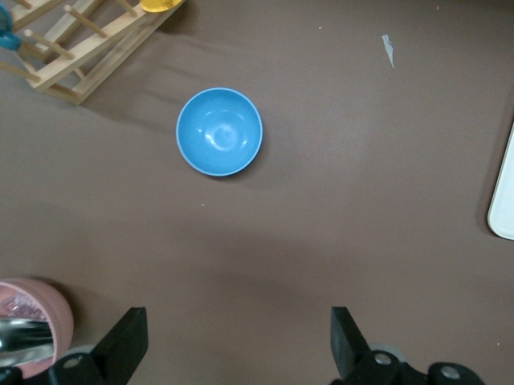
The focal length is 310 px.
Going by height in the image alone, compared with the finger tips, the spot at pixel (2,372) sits lower.
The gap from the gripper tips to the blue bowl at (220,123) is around 397 millimetres.
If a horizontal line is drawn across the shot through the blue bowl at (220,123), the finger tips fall below it.
